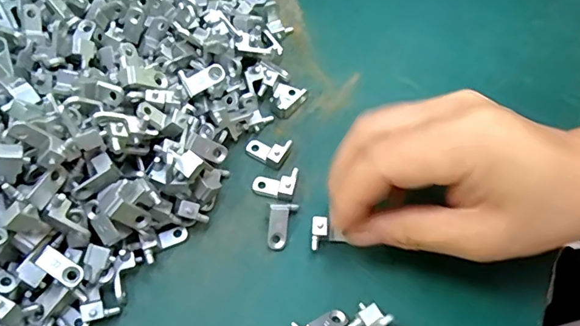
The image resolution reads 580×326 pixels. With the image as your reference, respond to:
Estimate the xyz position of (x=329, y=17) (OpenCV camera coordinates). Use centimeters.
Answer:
(2.7, -9.8, 32.1)

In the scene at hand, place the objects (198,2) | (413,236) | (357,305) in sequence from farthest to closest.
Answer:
(198,2), (357,305), (413,236)

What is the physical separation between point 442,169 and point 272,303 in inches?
4.22

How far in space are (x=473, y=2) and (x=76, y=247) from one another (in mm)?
294

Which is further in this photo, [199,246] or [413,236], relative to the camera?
[199,246]

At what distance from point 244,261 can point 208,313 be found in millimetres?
30

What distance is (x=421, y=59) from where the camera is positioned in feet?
1.003

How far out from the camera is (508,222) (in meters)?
0.192

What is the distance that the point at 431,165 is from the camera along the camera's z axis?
7.34 inches

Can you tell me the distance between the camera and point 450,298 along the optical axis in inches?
9.40

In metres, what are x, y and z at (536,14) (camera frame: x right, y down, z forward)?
(0.167, -0.101, 0.324)

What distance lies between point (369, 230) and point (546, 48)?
0.625ft

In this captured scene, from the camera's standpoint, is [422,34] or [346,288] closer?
[346,288]

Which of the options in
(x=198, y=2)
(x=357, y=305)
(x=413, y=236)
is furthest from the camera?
(x=198, y=2)

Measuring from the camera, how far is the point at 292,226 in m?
0.253

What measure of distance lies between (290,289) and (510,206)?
0.362ft

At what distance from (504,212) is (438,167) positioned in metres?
0.034

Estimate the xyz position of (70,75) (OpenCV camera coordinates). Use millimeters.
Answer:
(-113, -45, 246)

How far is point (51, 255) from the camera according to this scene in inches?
8.43

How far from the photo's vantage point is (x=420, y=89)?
0.291m

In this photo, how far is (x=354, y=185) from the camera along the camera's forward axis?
202mm

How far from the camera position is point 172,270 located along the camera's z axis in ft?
0.798

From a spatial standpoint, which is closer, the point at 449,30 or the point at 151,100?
the point at 151,100
